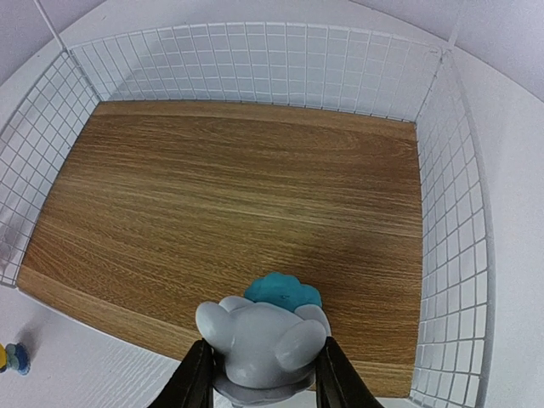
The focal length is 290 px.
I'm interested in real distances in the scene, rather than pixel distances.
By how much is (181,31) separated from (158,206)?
0.124m

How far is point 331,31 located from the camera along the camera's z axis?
0.513 feet

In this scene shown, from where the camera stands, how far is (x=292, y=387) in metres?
0.081

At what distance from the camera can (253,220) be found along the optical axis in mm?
177

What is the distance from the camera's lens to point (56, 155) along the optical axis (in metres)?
0.209

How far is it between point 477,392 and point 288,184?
0.505 feet

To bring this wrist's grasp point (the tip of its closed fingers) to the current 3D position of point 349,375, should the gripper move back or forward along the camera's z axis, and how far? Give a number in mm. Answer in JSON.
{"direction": "back", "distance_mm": 28}

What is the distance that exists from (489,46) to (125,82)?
0.390 meters

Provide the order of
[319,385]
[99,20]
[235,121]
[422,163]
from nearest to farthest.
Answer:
[319,385] → [422,163] → [235,121] → [99,20]

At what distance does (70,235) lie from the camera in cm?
18.5

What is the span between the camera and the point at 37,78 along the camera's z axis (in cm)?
17.1

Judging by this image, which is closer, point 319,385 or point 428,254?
point 319,385

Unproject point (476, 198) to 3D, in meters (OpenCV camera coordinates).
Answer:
(0.093, -0.003, 0.106)

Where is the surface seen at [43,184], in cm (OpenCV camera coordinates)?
(-19.0, -1.7, 20.1)

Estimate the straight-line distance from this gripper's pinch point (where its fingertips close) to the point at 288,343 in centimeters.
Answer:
1.8

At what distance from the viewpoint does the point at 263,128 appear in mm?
209

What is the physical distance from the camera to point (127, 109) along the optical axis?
0.237m

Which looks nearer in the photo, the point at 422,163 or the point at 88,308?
the point at 88,308

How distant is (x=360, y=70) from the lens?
17.7 cm

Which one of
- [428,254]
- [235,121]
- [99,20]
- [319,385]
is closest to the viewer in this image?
[319,385]

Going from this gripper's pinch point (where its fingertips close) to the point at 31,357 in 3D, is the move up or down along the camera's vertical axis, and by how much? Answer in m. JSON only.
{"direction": "down", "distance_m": 0.068}

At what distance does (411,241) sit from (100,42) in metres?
0.270

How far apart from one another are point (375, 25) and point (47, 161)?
0.367 m

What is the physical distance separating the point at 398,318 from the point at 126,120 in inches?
10.06

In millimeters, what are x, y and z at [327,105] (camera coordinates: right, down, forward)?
(48, -76, 214)

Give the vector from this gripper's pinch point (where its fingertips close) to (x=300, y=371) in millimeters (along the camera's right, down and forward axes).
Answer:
(11, 0, -13)

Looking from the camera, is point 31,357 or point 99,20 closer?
point 31,357
